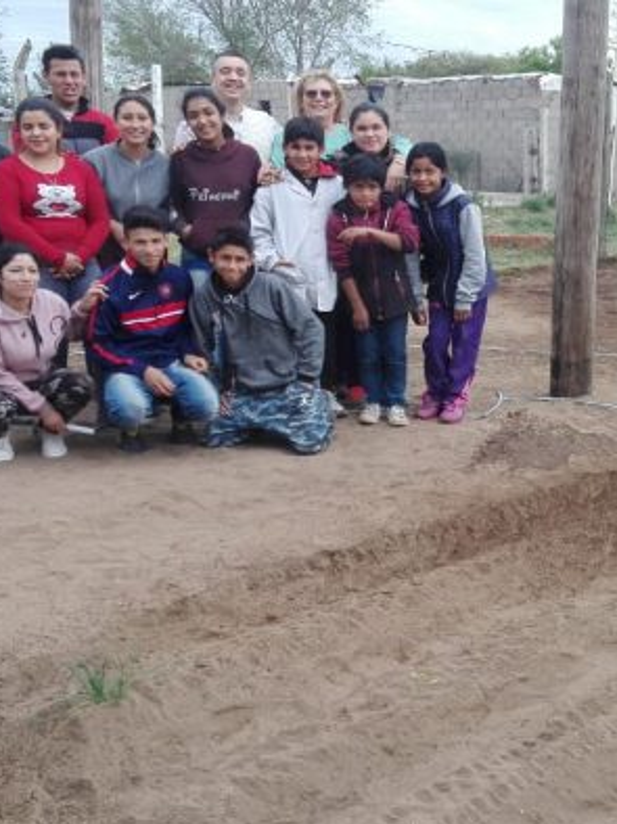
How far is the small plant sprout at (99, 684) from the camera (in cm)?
332.2
